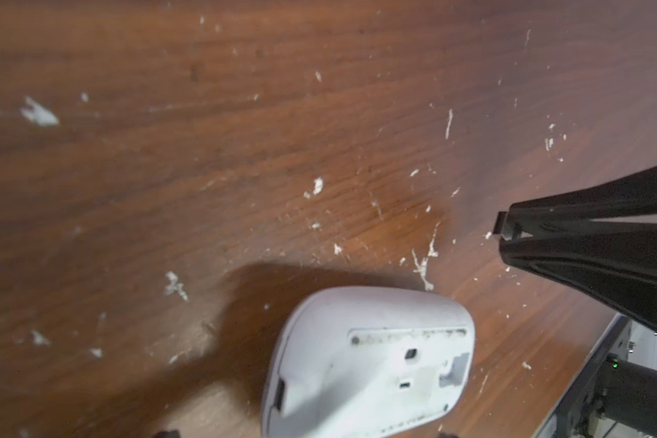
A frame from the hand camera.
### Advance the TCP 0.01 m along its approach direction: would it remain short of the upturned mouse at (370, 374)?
Yes.

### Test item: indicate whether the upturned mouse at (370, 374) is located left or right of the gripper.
Right.

